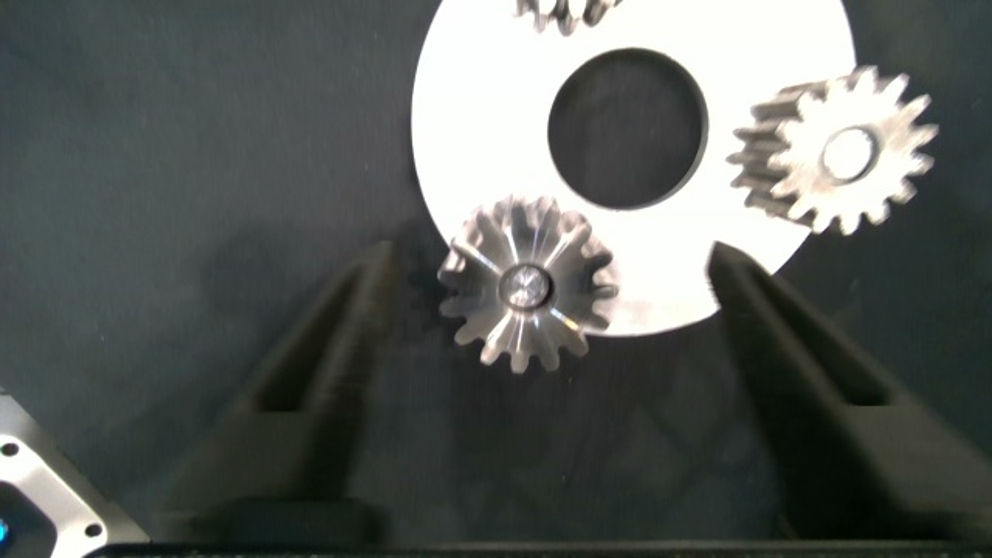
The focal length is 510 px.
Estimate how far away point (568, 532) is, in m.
0.208
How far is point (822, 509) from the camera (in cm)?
7.8
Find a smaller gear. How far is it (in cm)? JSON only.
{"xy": [828, 157], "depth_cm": 13.2}
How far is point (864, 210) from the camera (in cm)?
13.5
